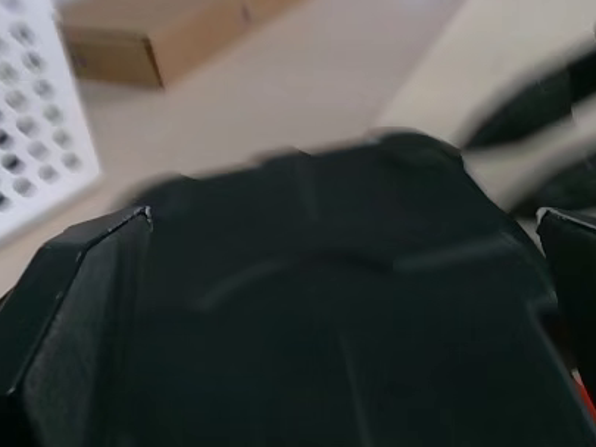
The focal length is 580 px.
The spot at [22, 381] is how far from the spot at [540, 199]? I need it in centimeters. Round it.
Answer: 20
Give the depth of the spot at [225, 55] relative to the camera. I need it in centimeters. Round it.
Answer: 54
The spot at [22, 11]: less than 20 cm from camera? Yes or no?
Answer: No.
